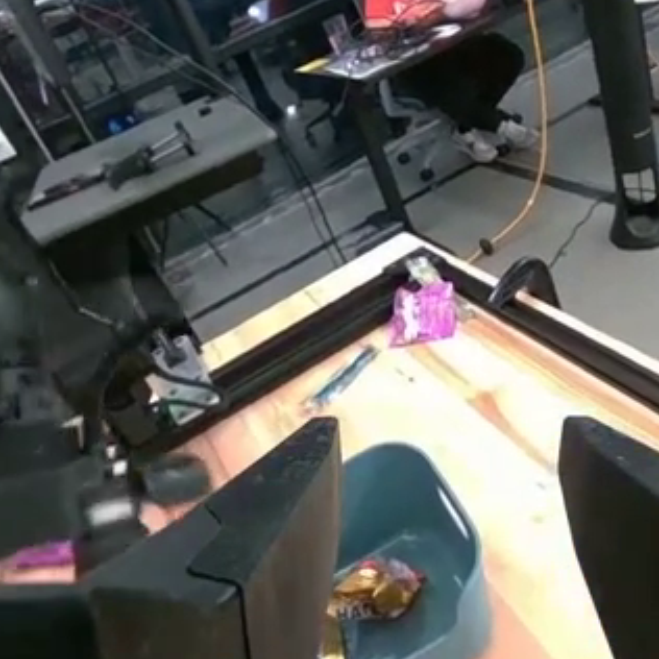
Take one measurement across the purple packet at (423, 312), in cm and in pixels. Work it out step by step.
Real span: about 7.2 cm
Opposite edges: (392, 318), (456, 307)
Span in pixels = sqrt((456 - 392)^2 + (318 - 307)^2) = 65 px
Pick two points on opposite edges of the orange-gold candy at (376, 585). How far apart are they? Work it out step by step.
Real span: about 3.8 cm
Opposite edges: (376, 559), (376, 618)
Span in pixels = 618 - 559 = 59 px
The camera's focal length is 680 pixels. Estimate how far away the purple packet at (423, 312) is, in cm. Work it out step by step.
Depth = focal length * real span / span in pixels = 680 * 7.2 / 65 = 75.3 cm
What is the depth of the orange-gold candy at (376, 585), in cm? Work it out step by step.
Depth = focal length * real span / span in pixels = 680 * 3.8 / 59 = 43.8 cm
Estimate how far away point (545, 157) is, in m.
3.250
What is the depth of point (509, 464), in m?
0.535
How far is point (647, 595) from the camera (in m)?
0.077
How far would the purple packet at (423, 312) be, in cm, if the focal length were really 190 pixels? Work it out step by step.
Depth = focal length * real span / span in pixels = 190 * 7.2 / 65 = 21.0 cm
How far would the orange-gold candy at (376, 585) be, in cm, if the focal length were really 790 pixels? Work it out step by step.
Depth = focal length * real span / span in pixels = 790 * 3.8 / 59 = 50.9 cm
